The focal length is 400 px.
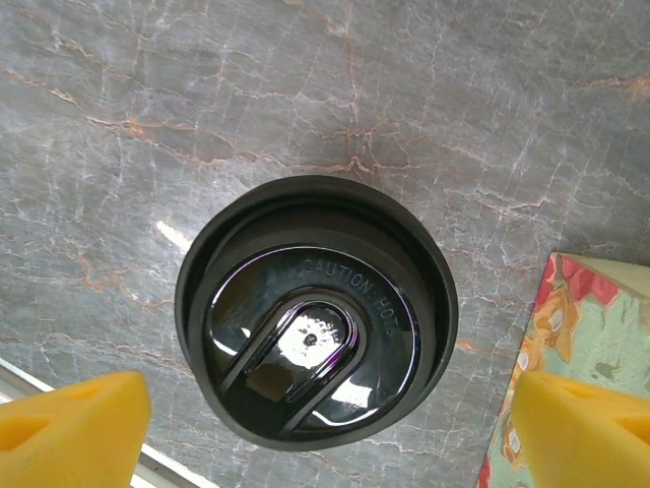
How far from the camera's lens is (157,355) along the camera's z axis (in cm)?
25.6

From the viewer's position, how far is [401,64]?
204 mm

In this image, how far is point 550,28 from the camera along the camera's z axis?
0.196m

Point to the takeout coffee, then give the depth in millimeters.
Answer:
(315, 341), 114 millimeters

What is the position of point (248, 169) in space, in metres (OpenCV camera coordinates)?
(-0.045, -0.040, 0.222)

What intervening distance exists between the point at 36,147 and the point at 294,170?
0.491 ft

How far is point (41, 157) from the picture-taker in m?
0.227

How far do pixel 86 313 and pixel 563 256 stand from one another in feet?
0.943

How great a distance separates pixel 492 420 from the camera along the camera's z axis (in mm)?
255

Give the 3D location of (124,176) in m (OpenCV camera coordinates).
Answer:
(-0.118, -0.037, 0.227)

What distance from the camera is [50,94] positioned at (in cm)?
21.8

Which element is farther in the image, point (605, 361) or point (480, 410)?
point (480, 410)

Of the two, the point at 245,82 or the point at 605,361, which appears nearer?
the point at 605,361

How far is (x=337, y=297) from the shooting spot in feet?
0.351

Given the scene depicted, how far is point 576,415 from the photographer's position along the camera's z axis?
0.232ft

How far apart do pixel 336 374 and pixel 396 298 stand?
29 millimetres

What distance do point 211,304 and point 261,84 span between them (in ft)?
0.463
